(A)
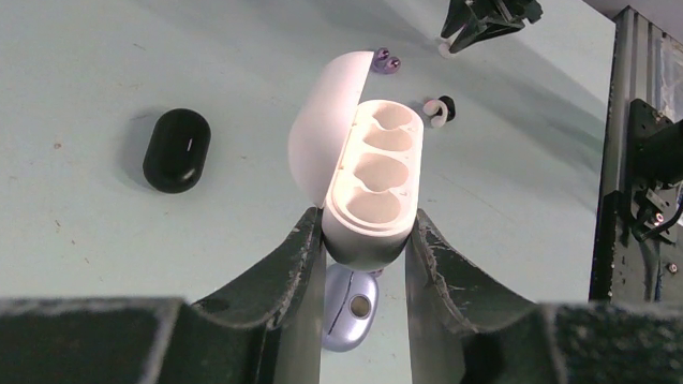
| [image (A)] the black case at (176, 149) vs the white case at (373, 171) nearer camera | the white case |
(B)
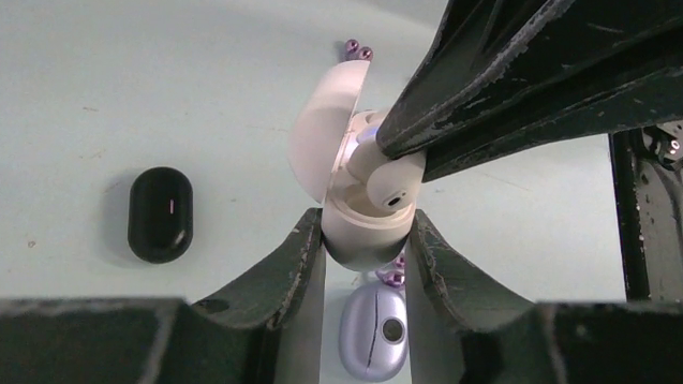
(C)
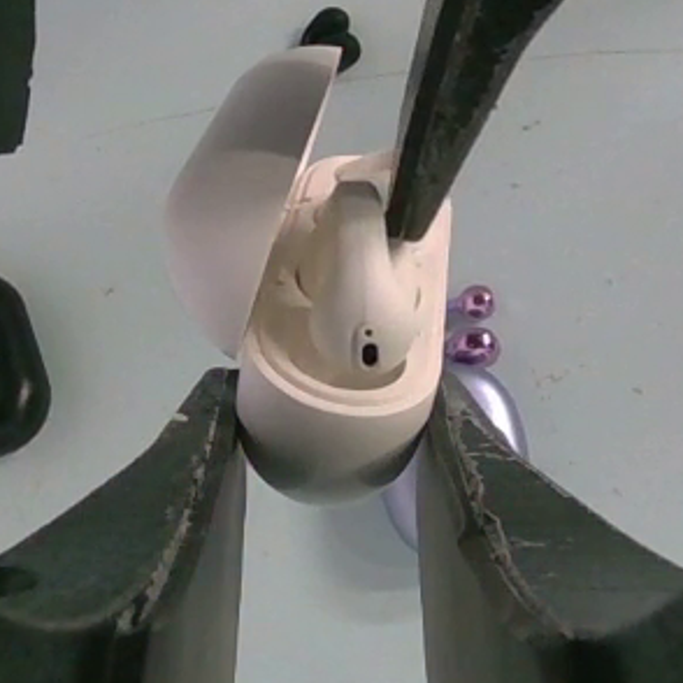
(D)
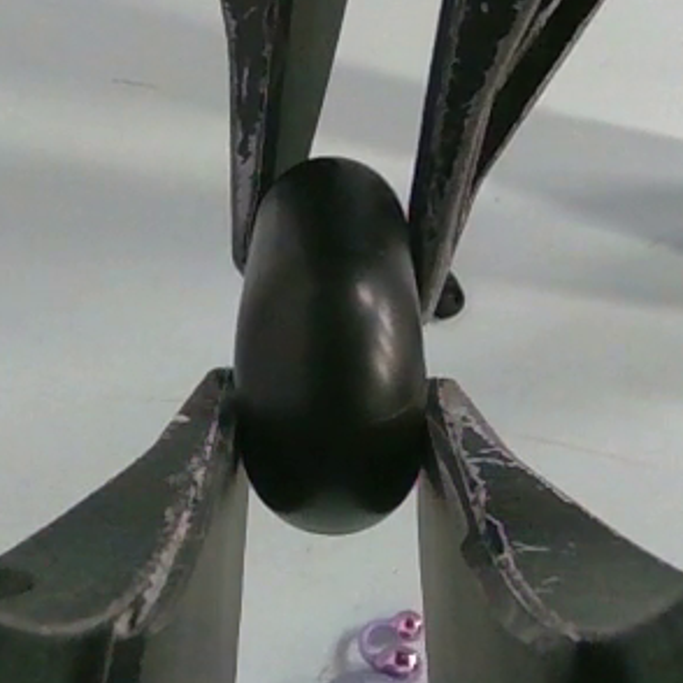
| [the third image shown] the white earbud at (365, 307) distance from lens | 117 mm |
